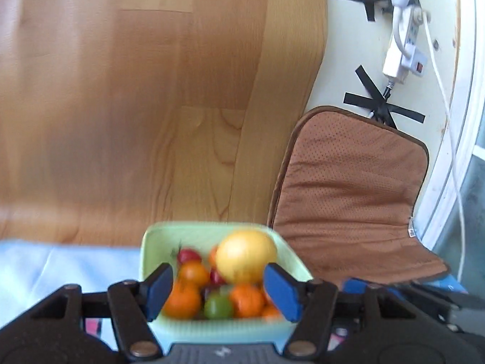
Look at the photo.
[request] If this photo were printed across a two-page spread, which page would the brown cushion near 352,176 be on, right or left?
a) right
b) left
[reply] a
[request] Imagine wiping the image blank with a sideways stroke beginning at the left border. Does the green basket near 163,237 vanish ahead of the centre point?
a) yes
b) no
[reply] a
